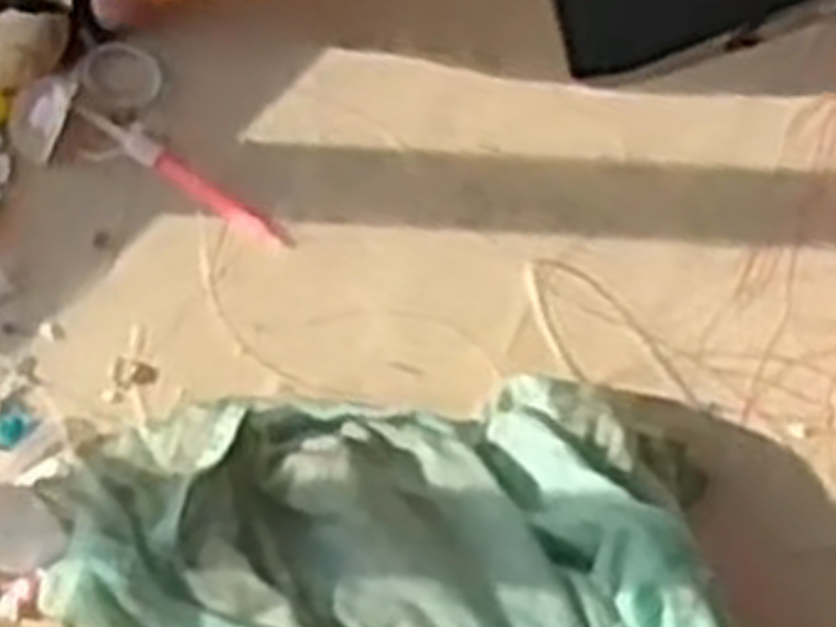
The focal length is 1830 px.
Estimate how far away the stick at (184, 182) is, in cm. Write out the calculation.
Edges: (78, 104), (282, 246)
Actual span: about 6.6 cm
Apparent span = sqrt((282 - 78)^2 + (246 - 104)^2) = 249 px
Depth = focal length * actual span / apparent span = 1830 * 6.6 / 249 = 48.5 cm
